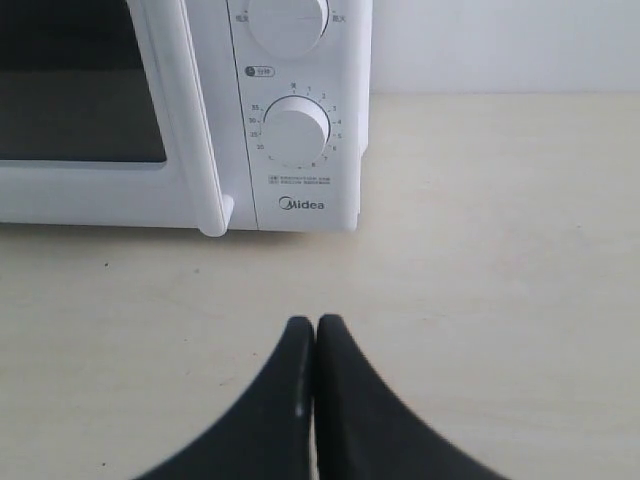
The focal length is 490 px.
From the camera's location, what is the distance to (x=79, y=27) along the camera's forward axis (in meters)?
0.310

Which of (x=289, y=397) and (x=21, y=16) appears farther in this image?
(x=21, y=16)

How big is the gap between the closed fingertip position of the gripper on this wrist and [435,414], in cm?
19.2

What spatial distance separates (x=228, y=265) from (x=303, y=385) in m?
0.314

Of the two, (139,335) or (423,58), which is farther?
(423,58)

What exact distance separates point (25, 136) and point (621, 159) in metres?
0.533

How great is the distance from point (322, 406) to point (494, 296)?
286 mm

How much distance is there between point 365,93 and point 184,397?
24.3 centimetres

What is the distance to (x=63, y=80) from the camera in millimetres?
335

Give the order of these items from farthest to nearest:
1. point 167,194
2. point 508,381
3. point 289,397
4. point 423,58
point 423,58 > point 167,194 > point 508,381 > point 289,397

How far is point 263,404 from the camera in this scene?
78 millimetres

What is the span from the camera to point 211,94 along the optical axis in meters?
0.331

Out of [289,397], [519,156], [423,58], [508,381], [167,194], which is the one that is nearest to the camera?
[289,397]

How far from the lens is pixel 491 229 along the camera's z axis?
0.414 meters

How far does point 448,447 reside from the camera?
0.222 feet

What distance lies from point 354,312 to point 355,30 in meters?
0.186

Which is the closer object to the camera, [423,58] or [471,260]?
[471,260]

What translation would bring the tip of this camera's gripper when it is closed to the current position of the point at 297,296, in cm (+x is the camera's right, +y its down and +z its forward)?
(-1.5, 2.5, 24.1)

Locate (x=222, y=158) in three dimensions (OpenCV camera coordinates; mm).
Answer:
(-70, -44, 359)

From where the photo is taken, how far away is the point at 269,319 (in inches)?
13.58

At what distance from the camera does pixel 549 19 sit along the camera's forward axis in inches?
22.45

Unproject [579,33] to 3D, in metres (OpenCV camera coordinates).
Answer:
(0.302, -0.215, 0.575)

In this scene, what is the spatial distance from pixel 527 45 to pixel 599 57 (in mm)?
86

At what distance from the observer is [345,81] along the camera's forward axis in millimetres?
315

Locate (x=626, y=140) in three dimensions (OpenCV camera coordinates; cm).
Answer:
(32.4, -8.3, 52.4)

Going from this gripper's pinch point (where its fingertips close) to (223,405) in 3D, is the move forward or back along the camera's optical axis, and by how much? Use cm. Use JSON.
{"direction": "forward", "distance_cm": 17.3}

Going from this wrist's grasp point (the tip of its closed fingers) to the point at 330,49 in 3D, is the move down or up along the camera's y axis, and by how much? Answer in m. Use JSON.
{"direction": "up", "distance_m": 0.135}
